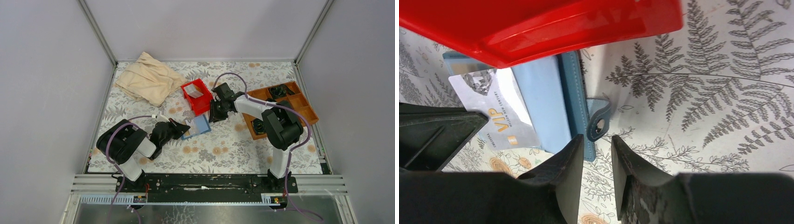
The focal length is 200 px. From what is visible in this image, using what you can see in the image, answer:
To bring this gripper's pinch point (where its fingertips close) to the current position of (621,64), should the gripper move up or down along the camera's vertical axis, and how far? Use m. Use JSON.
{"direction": "up", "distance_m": 0.052}

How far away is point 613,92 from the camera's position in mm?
148

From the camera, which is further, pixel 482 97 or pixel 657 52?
pixel 482 97

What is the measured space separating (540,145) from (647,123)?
4.47 inches

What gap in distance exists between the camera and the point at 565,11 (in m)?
0.087

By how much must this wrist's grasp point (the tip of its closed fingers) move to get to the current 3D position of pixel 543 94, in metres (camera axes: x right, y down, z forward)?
(-0.043, -0.035, 0.013)

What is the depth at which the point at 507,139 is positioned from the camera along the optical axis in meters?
0.206

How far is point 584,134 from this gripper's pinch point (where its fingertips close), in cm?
2.2

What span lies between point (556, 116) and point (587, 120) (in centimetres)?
2.8

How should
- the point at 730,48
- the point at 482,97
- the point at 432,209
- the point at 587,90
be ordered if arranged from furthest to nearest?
the point at 482,97 > the point at 587,90 > the point at 730,48 > the point at 432,209

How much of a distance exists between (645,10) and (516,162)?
0.762 ft

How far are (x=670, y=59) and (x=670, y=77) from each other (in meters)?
0.012

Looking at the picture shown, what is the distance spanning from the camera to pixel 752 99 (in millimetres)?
115

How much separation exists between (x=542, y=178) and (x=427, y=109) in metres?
0.180

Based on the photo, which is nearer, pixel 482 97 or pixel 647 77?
pixel 647 77

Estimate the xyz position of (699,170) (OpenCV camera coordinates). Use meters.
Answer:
(0.076, 0.042, 0.151)

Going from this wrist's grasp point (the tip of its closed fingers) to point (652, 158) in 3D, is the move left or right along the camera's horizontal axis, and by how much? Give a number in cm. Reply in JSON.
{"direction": "right", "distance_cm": 4.5}

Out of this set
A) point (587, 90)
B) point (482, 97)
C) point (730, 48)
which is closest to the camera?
point (730, 48)

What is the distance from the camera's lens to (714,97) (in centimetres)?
12.2

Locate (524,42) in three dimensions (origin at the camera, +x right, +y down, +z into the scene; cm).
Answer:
(-4.2, -4.0, 11.3)

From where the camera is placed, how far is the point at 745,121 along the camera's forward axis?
0.122m

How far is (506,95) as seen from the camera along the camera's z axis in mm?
177

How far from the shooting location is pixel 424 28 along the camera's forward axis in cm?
9.7

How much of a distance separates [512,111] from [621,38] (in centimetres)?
13.2

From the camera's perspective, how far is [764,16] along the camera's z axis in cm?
9.6

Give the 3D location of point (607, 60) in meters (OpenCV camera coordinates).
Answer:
(0.006, -0.037, 0.139)

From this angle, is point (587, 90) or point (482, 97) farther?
point (482, 97)
